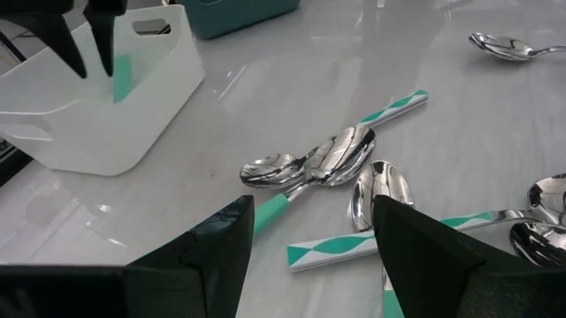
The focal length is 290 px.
If you stuck a marker halfway between the silver spoon seen at column 504, row 47 and the mint-green handle seen at column 276, row 206, which side of the marker would the silver spoon seen at column 504, row 47 be on, right or left? -> Right.
With left and right reversed by mistake, which of the mint-green handle seen at column 276, row 206 or the silver spoon seen at column 504, row 47 would be picked as 'the one on the right'? -> The mint-green handle.
